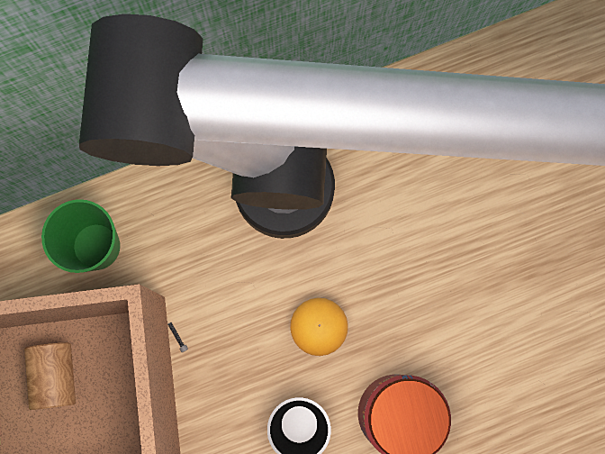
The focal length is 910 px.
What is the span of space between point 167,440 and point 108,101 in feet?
1.384

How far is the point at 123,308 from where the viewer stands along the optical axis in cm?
101.0

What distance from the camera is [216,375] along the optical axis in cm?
106.7

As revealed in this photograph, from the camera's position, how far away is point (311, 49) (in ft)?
5.510

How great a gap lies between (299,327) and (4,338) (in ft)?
1.154

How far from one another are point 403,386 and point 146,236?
365mm

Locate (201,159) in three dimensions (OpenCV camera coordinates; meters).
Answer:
(-0.090, -0.060, 0.810)

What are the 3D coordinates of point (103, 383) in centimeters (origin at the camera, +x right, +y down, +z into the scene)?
(-23.3, 18.2, 106.3)

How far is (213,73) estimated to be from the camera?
71.4cm

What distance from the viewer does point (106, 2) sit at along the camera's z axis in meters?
1.187

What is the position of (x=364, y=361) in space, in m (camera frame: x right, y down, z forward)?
(0.072, 0.157, 1.069)

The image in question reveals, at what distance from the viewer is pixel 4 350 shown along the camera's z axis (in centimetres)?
106.8

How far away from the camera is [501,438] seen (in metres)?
1.056

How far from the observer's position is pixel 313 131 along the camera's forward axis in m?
0.733

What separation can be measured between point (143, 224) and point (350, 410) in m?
0.329

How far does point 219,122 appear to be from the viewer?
72.0 cm
